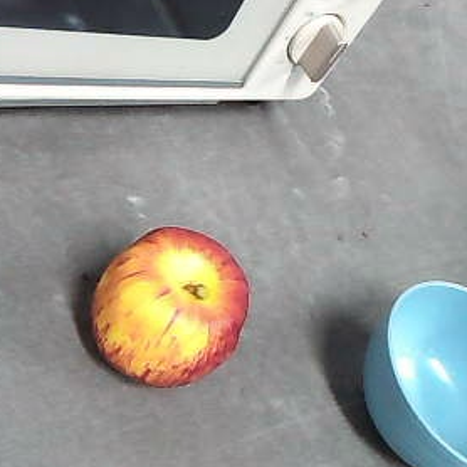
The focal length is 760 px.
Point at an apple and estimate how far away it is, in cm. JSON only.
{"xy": [172, 296], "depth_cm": 34.8}
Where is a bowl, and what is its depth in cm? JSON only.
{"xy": [462, 397], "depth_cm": 48.2}
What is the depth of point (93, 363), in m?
0.386
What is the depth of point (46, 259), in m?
0.404
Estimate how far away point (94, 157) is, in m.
0.457
